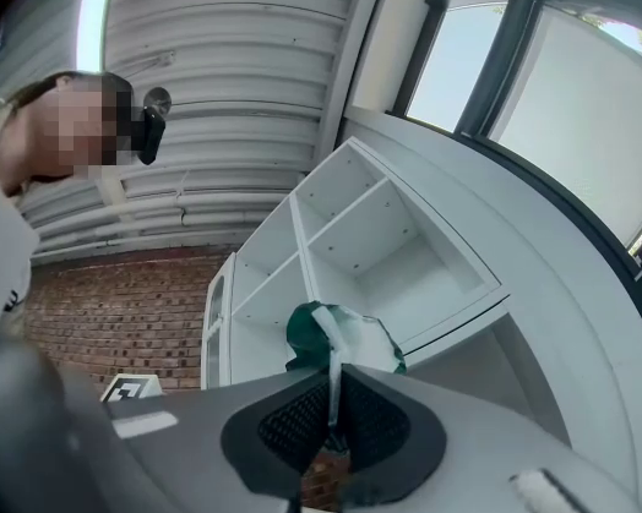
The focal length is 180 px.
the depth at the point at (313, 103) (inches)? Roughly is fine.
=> The point at (313, 103) sits about 48 in away.
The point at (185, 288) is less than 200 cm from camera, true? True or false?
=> true
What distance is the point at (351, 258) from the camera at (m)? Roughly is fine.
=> The camera is 0.54 m from the point at (351, 258).
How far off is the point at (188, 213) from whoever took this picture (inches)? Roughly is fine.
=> I'd estimate 51 in.
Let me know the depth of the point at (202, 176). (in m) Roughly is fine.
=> The camera is 1.46 m from the point at (202, 176).
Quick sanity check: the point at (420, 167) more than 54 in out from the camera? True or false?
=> false
